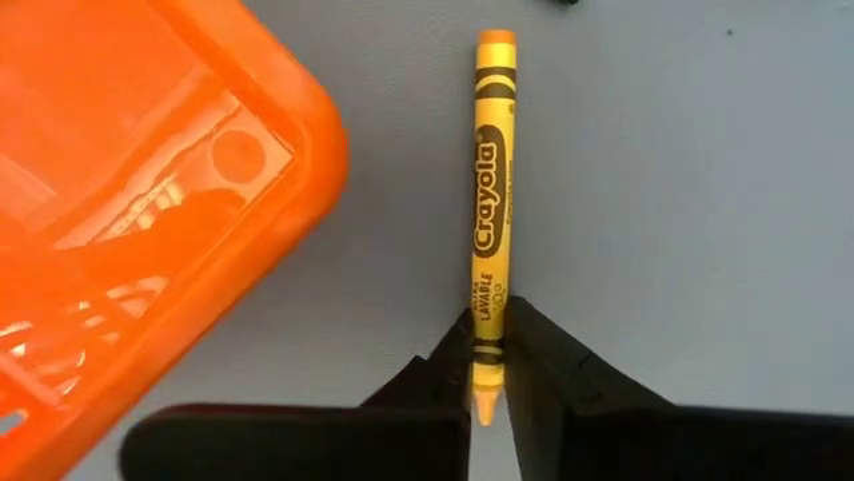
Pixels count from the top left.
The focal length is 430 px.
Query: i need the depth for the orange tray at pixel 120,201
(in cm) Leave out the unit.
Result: 10
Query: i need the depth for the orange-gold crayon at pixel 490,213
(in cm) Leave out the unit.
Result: 10
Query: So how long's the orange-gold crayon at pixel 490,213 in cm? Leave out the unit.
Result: 9
